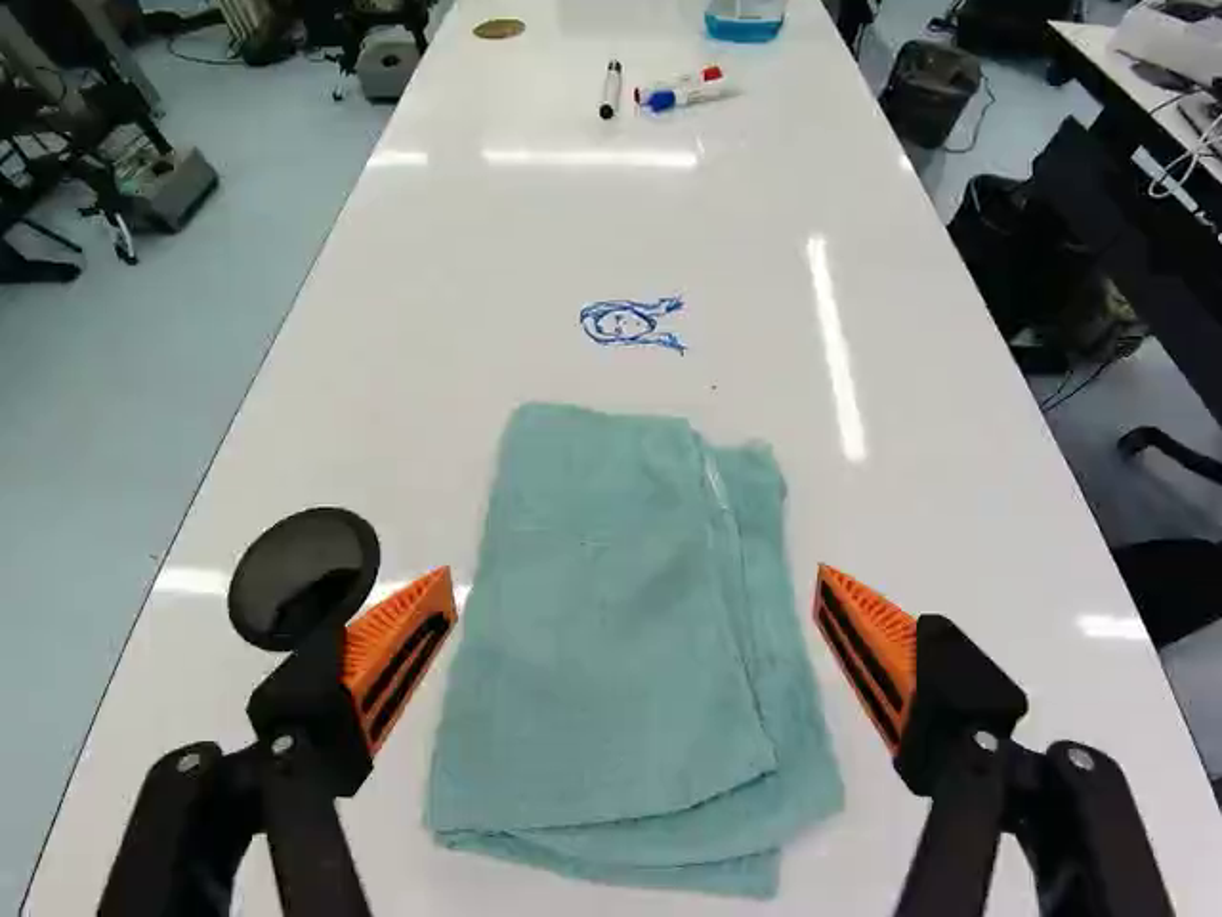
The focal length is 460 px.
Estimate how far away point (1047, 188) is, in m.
0.771
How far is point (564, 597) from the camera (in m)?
0.239
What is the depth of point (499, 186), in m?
0.471
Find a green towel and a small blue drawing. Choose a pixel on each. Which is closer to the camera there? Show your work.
Green towel: pixel (634, 736), depth ~ 20.5 cm
Small blue drawing: pixel (613, 319), depth ~ 37.9 cm
Comparison: 20.5 < 37.9
Closer to the camera: green towel
